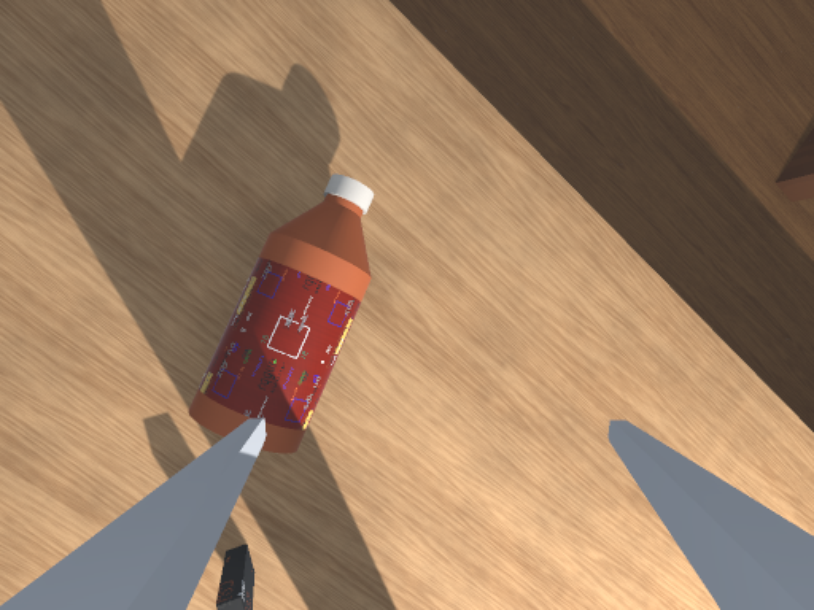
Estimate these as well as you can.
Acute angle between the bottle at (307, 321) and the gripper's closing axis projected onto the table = 67 degrees
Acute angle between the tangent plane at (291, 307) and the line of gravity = 81 degrees
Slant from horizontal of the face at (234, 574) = 90 degrees
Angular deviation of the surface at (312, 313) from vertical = 78 degrees
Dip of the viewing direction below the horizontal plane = 75 degrees
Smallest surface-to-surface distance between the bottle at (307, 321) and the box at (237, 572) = 7.9 cm
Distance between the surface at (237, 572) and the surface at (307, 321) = 16.2 cm
